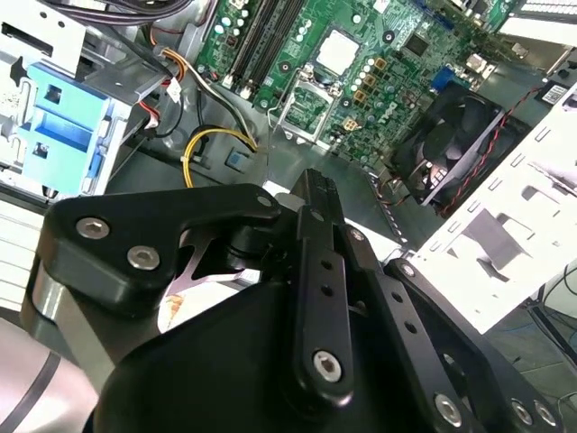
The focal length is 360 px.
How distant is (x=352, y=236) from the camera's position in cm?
12.2

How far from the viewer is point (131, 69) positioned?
0.933 ft

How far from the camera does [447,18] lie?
1.037 ft

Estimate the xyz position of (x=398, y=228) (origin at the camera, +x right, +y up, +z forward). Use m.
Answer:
(0.105, -0.013, 0.337)

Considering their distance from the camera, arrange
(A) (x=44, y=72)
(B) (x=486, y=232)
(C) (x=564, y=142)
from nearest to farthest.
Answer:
(A) (x=44, y=72)
(B) (x=486, y=232)
(C) (x=564, y=142)

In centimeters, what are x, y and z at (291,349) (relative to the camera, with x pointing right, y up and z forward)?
(0.1, -2.5, 6.5)

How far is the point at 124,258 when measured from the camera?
7.2cm

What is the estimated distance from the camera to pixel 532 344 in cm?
199.1

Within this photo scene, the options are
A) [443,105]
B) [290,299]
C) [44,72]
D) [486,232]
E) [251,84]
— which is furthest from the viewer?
[486,232]

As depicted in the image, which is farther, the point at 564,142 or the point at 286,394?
the point at 564,142

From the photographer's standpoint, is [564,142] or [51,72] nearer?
[51,72]

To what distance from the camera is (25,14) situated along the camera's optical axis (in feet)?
0.67

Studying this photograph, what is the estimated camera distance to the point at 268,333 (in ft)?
0.25

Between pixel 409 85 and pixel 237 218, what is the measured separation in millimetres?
338

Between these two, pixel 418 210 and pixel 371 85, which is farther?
pixel 371 85

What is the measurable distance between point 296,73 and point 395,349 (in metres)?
0.34

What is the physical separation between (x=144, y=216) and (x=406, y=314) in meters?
0.07

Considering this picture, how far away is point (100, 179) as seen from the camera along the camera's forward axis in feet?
0.85

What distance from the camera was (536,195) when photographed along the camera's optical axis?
455 mm

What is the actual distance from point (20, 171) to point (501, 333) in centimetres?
224.6

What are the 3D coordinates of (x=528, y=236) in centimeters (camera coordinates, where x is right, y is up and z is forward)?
(33.6, -3.1, 49.3)

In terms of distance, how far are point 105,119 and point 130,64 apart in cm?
8.0

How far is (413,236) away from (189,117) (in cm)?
26.9
